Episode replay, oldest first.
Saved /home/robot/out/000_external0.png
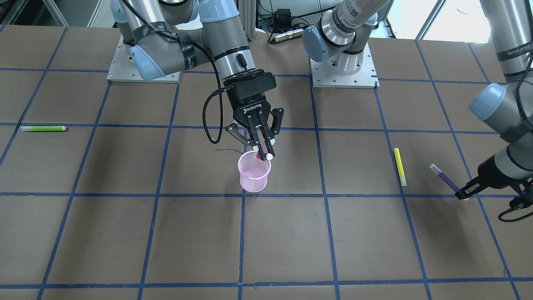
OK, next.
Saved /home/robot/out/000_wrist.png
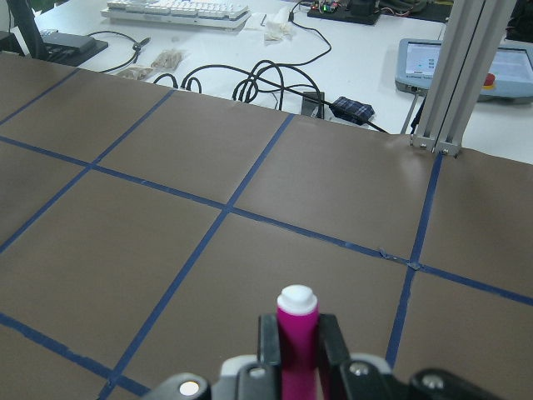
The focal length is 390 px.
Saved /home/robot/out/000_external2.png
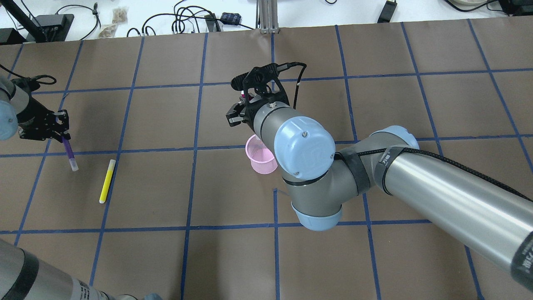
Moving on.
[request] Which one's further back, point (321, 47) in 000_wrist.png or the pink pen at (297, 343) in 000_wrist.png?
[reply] Point (321, 47) in 000_wrist.png
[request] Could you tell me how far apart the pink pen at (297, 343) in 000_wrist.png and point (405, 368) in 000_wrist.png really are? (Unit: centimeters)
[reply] 28.2 cm
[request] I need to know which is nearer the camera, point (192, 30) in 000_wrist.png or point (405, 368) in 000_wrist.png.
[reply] Point (405, 368) in 000_wrist.png
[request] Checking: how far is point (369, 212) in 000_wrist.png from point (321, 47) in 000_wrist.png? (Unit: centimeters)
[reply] 62.4 cm
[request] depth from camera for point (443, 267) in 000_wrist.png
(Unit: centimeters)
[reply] 45.0 cm
